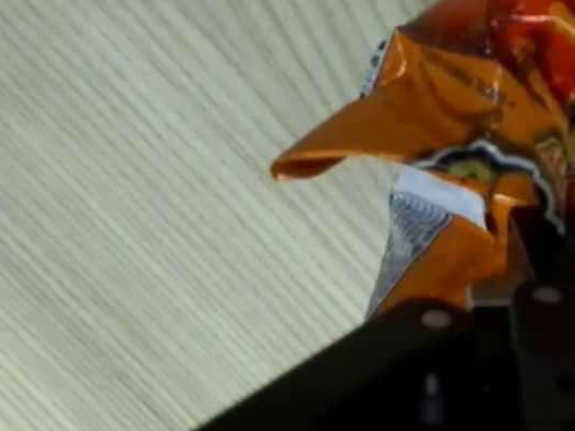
In this picture, how far from the camera is the spot at pixel [31, 163]? Use centimeters.
27.6 centimetres, roughly.

What depth would a depth sensor at the camera report for the spot at pixel [450, 206]? Use centimeters.
It's 15.1 centimetres away.

The spot at pixel [556, 158] is it farther from camera than the spot at pixel [175, 410]?
no

How far is the spot at pixel [553, 141] from me, looking through this camera? Use centimeters.
It's 14.9 centimetres away.

In this picture, how far from the camera is the spot at pixel [45, 286]? Use centimeters.
I'd estimate 29.6 centimetres.

Distance of the spot at pixel [251, 384] from the lens? Use centimeters.
Maybe 29.6 centimetres.

how far is it the spot at pixel [450, 206] to the spot at pixel [31, 163]
Use centimeters.
Estimated: 17.1 centimetres.

